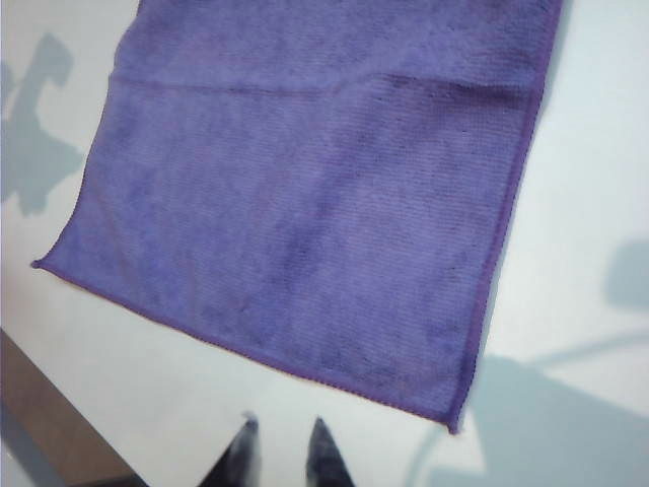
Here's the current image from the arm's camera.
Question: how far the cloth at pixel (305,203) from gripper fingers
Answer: Roughly 16.2 centimetres.

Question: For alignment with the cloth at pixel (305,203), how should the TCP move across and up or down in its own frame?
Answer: 0.8 centimetres to the left; 3.0 centimetres down.

